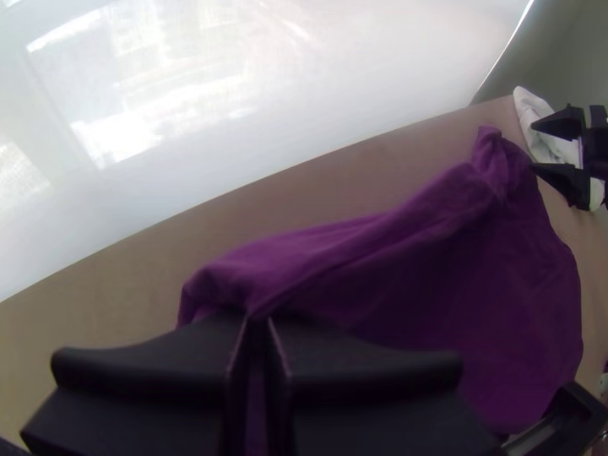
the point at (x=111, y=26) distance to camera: 237mm
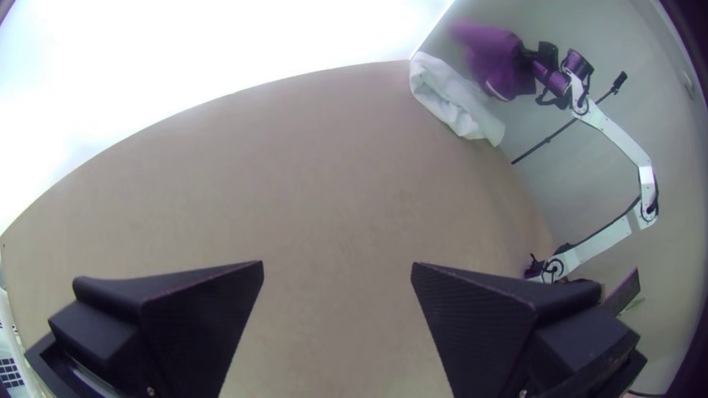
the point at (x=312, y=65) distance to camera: 771mm
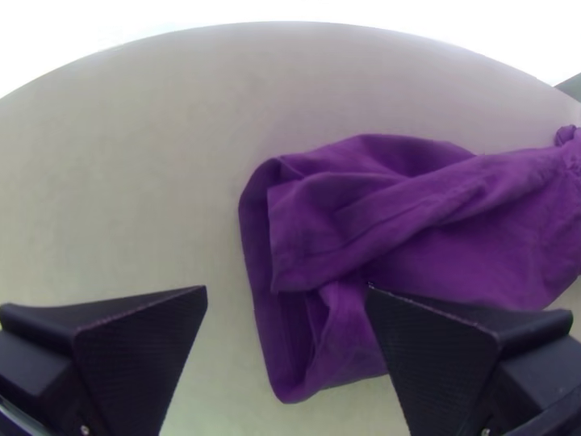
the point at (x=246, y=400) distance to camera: 151mm
